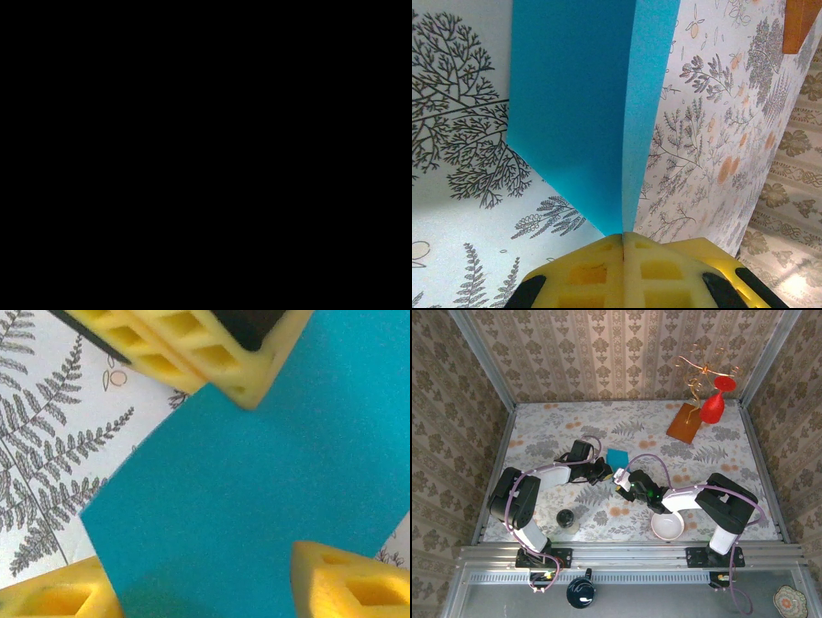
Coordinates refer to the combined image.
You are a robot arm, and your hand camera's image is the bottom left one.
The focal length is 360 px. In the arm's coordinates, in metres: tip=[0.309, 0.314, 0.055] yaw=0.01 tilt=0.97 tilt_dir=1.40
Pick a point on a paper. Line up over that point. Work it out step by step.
Paper: at (314, 416)
Where the gripper would land: (220, 561)
Offset right in the picture: about 0.034 m
Offset up in the picture: about 0.048 m
Picture right, in the arm's axes = (cos(yaw), sin(yaw)) = (cos(0.01), sin(0.01)) = (1.000, 0.010)
Picture up, in the arm's axes = (-sin(yaw), cos(yaw)) = (-0.010, 1.000)
Move = offset right * picture right + offset up * picture up = 0.034 * (1.000, 0.010) + 0.048 * (-0.010, 1.000) = (0.034, 0.048) m
Goal = tip + move = (0.309, 0.314) + (0.034, 0.048) = (0.343, 0.362) m
Distance to move = sqrt(0.034^2 + 0.048^2) = 0.059 m
Lined up already (within 0.02 m)? 0.059 >= 0.02, so no
